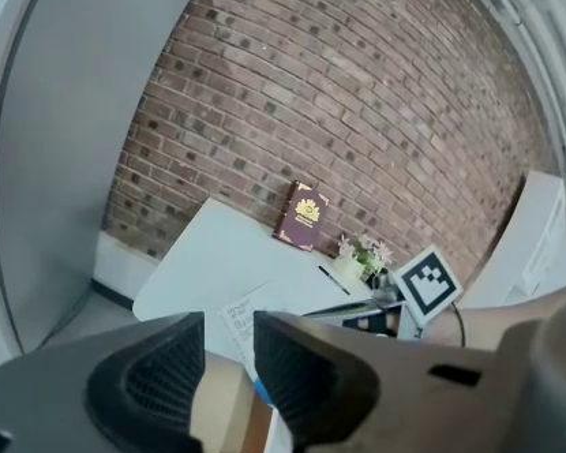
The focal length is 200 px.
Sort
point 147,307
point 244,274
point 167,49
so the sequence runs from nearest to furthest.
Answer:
point 147,307 < point 244,274 < point 167,49

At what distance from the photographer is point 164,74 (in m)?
0.539

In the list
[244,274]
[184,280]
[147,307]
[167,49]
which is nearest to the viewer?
[147,307]

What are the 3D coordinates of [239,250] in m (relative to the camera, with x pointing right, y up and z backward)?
(-0.114, -0.065, -0.538)

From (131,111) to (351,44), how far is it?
0.850m

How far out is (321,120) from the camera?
72.7 centimetres

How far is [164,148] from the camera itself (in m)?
0.645

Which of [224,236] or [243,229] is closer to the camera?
[224,236]

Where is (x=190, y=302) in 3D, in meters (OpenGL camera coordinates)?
(-0.140, -0.123, -0.293)

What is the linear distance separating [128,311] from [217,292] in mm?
874

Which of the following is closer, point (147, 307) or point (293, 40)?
point (147, 307)

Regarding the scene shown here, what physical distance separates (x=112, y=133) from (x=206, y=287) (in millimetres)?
563

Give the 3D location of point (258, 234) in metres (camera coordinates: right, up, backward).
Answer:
(-0.084, -0.027, -0.714)

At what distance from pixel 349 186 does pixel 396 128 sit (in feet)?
1.034

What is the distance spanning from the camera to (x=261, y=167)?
75.0 centimetres

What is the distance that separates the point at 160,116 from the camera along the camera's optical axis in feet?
1.956

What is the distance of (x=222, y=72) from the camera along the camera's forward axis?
0.589 m

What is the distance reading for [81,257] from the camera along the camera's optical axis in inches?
22.26

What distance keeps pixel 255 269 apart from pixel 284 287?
8.4cm

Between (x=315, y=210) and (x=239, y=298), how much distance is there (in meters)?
0.492

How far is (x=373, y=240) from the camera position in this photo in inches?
31.18

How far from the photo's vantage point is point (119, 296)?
2.620ft

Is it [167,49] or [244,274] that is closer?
[244,274]
